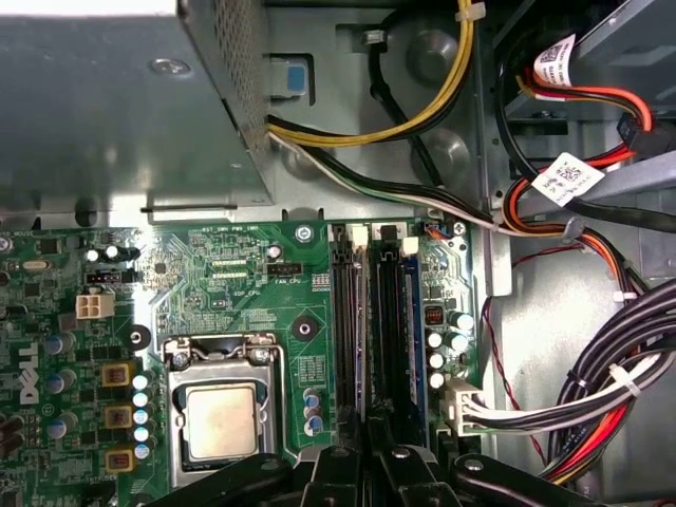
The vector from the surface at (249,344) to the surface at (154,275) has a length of 5.3 centimetres.
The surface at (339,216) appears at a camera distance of 20.4 centimetres.
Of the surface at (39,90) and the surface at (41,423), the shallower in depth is the surface at (39,90).
